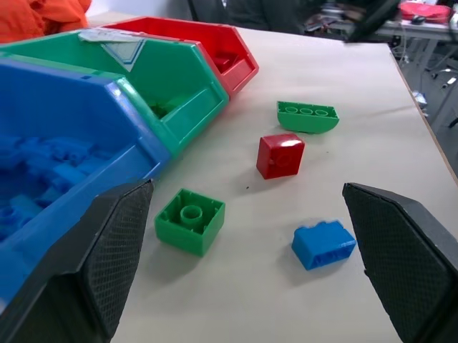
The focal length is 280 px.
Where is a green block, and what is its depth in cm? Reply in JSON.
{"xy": [189, 221], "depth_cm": 17.0}
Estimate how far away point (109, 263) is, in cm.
6.6
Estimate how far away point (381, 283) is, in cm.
7.8
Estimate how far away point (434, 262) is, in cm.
6.0
